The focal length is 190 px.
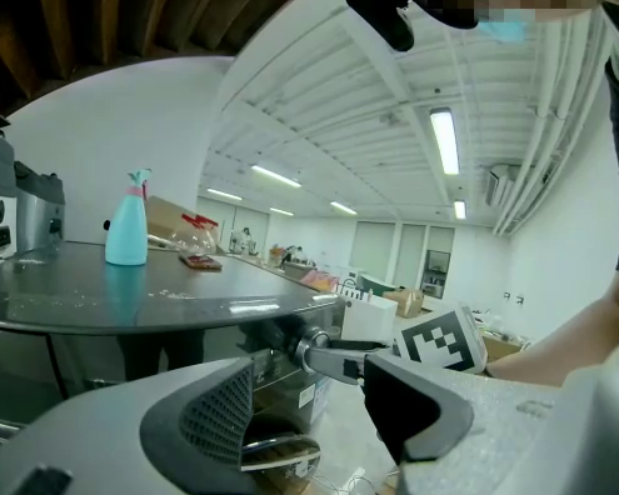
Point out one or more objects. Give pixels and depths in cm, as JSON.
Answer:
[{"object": "dial", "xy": [313, 346], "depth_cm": 22.2}]

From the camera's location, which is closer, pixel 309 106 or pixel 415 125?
pixel 415 125

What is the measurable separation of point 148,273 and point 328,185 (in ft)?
15.954

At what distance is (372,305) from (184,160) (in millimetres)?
3019

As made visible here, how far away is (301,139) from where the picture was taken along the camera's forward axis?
2.908 m

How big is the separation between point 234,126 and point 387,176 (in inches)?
118.69

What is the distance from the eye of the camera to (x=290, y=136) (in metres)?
2.774

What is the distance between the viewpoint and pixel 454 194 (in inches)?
132.08

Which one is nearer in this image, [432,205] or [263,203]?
[432,205]

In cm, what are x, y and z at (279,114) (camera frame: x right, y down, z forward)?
(-42.2, -188.1, 235.0)

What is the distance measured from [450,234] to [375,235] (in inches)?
85.38

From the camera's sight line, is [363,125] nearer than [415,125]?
No

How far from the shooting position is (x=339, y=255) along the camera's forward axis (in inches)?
220.39

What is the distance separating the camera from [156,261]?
35.6cm

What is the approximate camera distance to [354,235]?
5569 millimetres

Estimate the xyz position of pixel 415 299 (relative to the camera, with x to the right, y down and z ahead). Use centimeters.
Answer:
(254.9, 122.2, 402.6)

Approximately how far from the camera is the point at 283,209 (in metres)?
5.634

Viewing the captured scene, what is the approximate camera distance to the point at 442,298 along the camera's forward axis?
441.9cm
